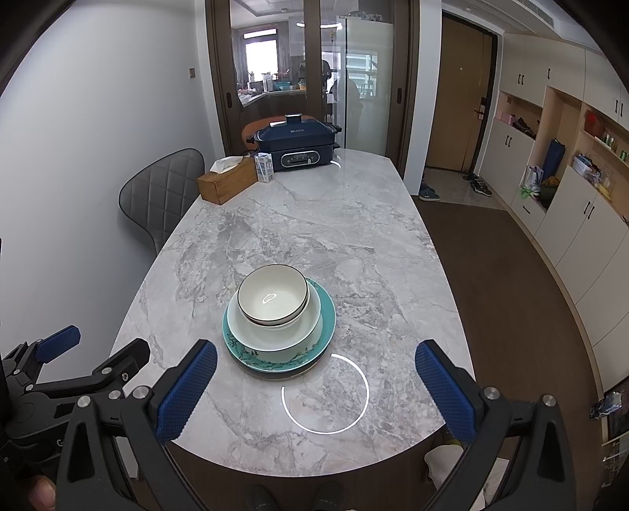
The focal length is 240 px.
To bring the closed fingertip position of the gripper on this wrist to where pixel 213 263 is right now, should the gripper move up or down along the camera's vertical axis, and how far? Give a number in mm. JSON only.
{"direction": "up", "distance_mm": 59}

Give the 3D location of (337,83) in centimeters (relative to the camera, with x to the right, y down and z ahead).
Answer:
(18.2, -157.1, 154.9)

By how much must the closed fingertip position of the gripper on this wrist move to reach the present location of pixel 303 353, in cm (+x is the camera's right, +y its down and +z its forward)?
(-2.2, 10.1, 26.4)

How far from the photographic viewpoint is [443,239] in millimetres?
1832

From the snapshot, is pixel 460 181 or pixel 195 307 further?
pixel 460 181

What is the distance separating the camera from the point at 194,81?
46.41 inches

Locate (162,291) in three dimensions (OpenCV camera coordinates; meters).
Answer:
(-0.389, 0.048, 0.520)

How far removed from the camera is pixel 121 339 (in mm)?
421

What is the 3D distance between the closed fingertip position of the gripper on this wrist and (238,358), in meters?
0.289

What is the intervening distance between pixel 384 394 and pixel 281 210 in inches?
22.88

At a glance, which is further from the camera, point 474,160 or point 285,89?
point 474,160

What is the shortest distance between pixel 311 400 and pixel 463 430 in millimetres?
339

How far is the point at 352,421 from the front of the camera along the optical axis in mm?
333

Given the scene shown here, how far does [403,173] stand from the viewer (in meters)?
2.026

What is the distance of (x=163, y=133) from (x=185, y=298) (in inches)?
45.79

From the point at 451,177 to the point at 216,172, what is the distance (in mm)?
3105

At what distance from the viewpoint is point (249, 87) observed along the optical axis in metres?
1.505

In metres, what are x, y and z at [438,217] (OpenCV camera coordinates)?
(1.166, -0.519, 2.050)

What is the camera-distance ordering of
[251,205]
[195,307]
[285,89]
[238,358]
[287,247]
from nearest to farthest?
[238,358] < [195,307] < [287,247] < [251,205] < [285,89]

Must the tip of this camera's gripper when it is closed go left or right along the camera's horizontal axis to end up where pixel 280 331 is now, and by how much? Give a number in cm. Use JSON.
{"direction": "left", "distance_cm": 5.5}

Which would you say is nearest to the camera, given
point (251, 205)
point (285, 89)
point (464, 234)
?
point (251, 205)

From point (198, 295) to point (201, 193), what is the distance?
0.466 metres

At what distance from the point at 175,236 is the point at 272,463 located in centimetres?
67.3

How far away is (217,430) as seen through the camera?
317mm

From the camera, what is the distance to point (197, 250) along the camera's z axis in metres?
0.616

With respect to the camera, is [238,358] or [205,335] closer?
[238,358]
